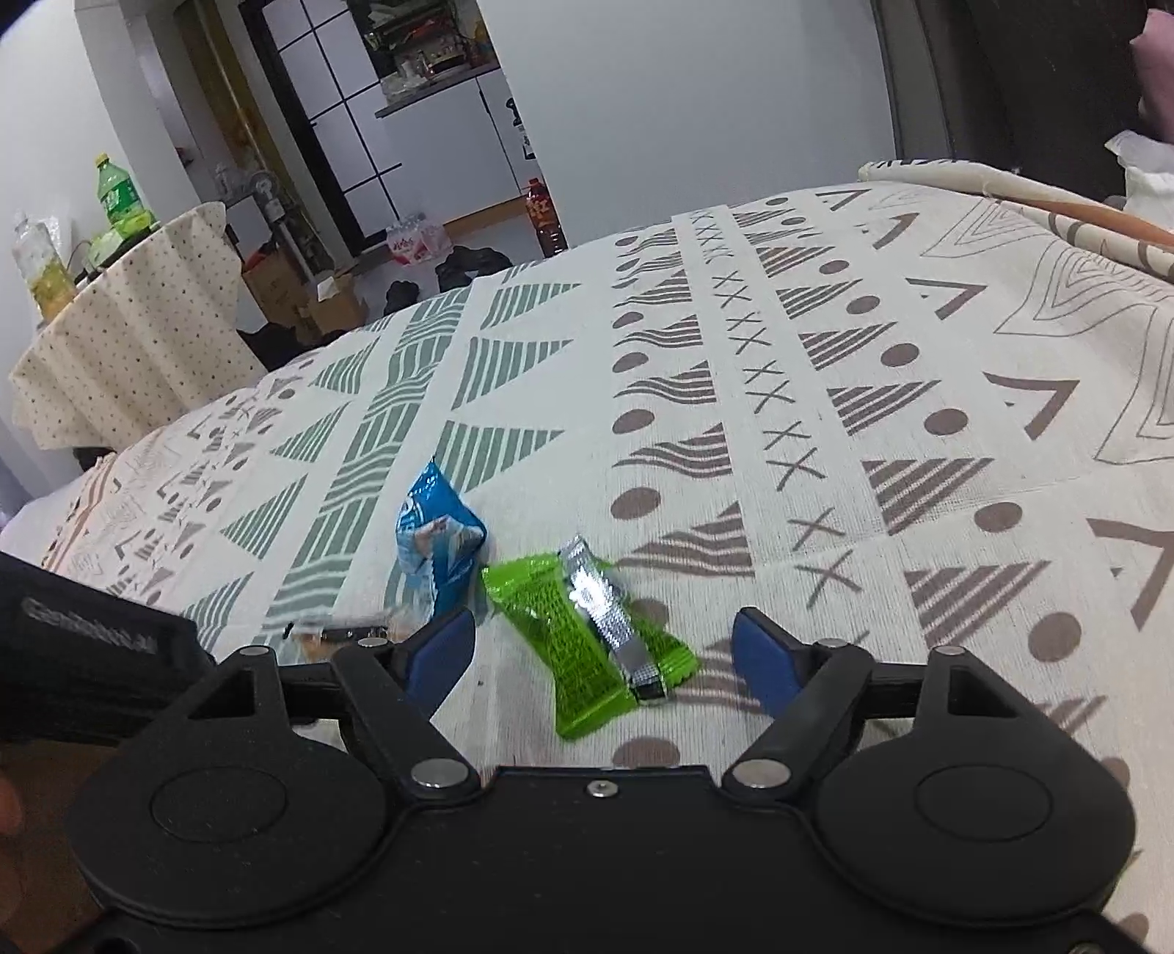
Query: Is the blue snack packet at column 438, row 531's width bigger than 3in?
Result: No
Query: Find the real distance, not the image one, between the patterned cloth at column 882, row 415 and the brown cardboard box at column 344, row 312. No need to be exact.
Result: 79in
